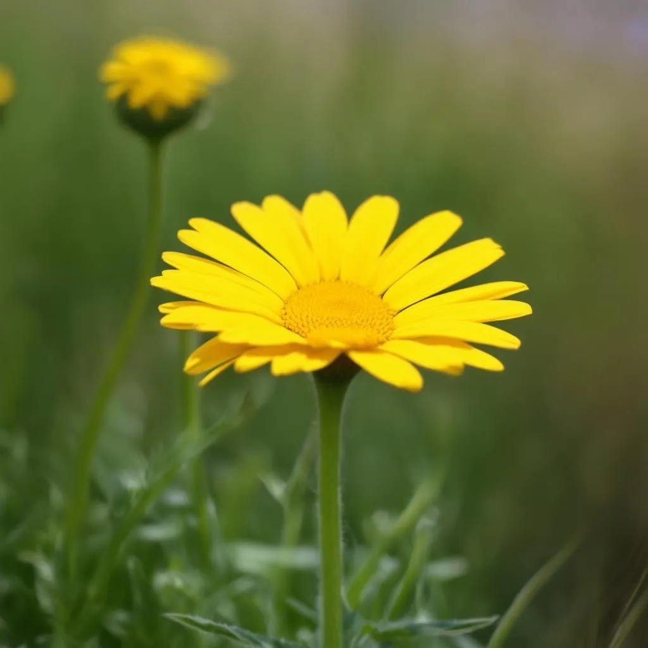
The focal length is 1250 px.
<question>between the green leaf at (426, 628) and the flower stem at (114, 368) which is further from camera</question>
<answer>the flower stem</answer>
<question>Okay, and how long is the yellow flower at (338, 292)?</question>
<answer>approx. 5.1 centimetres</answer>
<question>What depth would a depth sensor at the camera report for the yellow flower at (338, 292)?</question>
<answer>approx. 17.2 centimetres</answer>
<question>What does the yellow petal at (233, 326) measure lengthwise?</question>
<answer>approx. 1.7 centimetres</answer>
